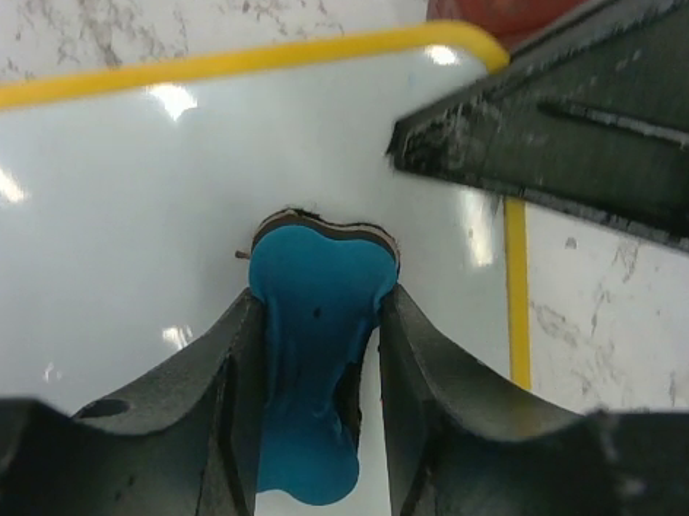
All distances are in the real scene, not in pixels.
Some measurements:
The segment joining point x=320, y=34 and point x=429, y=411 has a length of 25 cm.
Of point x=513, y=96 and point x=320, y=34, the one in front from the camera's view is point x=513, y=96.
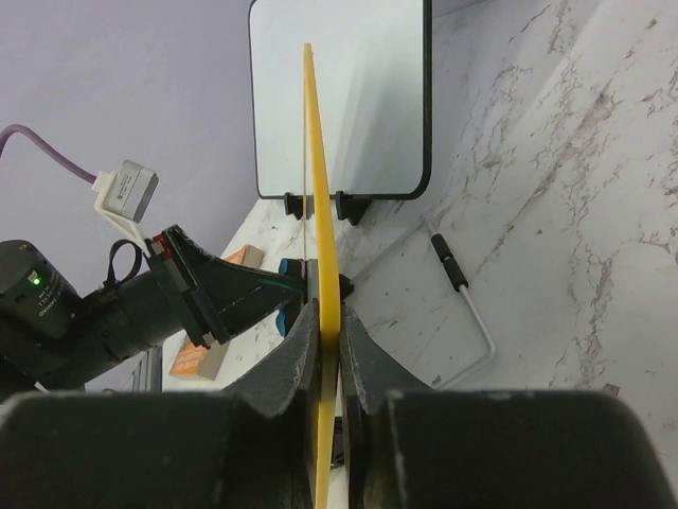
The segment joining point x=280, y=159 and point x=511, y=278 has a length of 40 cm.
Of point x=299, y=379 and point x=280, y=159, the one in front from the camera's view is point x=299, y=379.
